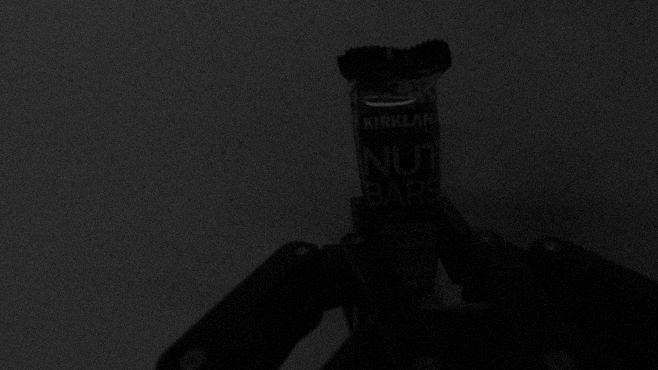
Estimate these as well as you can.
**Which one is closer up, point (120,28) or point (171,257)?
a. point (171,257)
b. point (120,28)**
b

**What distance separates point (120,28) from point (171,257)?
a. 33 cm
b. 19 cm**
b

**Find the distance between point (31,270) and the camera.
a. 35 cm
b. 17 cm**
a

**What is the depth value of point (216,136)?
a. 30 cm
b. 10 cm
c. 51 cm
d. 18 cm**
a

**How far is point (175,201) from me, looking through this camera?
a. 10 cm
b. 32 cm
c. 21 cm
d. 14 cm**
b

